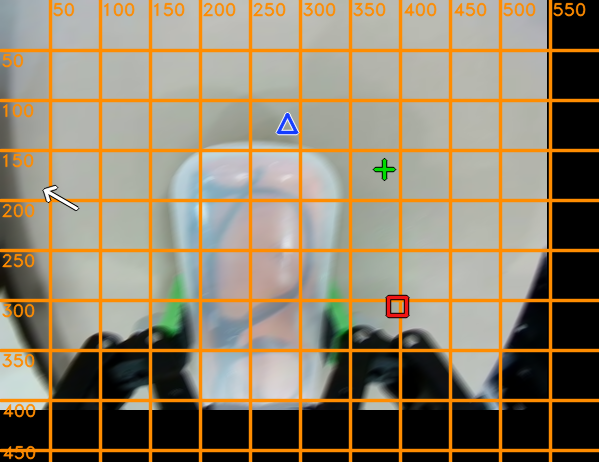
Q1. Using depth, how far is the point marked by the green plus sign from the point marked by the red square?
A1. 8.2 cm.

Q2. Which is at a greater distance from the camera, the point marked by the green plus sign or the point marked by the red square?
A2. The point marked by the red square.

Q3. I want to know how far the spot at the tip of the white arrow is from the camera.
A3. 13.9 cm.

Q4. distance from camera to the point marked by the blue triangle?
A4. 13.7 cm.

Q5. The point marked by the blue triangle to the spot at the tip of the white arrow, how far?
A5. 12.9 cm.

